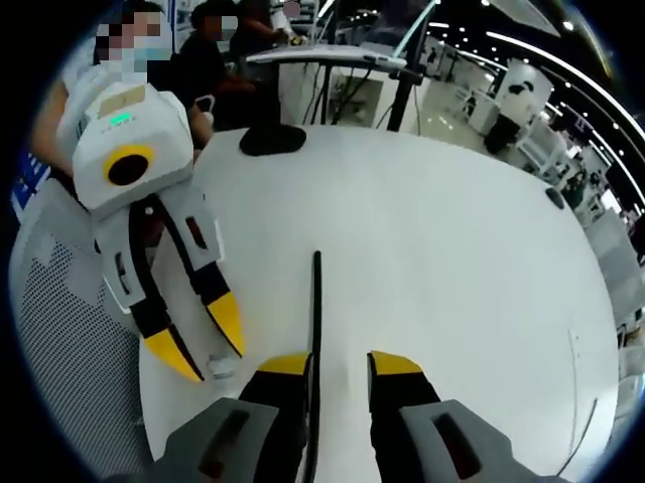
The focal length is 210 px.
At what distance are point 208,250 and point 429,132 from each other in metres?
2.802

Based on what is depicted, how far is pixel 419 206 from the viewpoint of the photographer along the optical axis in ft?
0.840

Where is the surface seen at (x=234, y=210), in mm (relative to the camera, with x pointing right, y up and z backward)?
(-110, 44, -220)

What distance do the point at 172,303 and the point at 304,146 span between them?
279 mm

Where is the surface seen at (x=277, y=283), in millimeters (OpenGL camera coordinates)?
(-47, -29, -182)

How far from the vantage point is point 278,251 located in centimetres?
20.0

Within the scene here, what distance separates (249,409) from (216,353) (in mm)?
114

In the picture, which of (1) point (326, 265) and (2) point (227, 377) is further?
(1) point (326, 265)

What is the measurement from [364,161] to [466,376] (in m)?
0.303

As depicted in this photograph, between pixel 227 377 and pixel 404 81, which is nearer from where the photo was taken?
pixel 227 377

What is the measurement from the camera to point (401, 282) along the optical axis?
0.196 meters

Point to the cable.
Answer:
[316,301]

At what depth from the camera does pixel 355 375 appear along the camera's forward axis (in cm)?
14.6

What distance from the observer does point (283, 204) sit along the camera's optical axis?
23.1 centimetres

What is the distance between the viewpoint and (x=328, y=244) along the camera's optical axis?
0.687 feet

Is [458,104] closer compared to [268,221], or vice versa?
[268,221]

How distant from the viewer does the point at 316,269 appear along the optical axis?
0.191 m

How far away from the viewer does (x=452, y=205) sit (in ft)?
0.883
